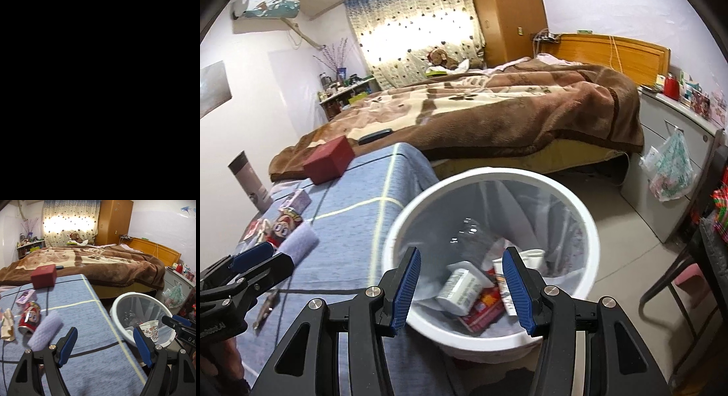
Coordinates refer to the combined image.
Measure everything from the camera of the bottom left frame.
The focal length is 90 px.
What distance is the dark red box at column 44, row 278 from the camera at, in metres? approximately 0.315 m
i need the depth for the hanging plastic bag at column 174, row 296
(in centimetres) approximately 71.6 cm
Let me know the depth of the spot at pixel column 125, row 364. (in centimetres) approximately 14.8 cm
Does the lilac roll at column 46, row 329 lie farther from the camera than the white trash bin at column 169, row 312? no
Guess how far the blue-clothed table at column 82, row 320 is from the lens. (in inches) approximately 9.2 in
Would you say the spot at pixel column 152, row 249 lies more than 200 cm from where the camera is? no
